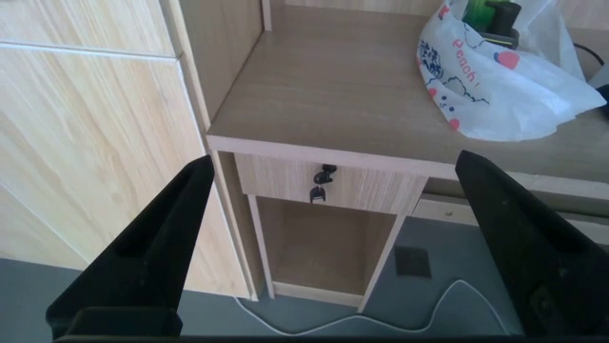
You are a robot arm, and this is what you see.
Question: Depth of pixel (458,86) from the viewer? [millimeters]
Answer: 431

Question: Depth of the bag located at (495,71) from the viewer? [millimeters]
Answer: 392

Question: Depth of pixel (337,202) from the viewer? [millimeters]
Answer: 503

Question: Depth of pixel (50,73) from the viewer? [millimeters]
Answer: 375

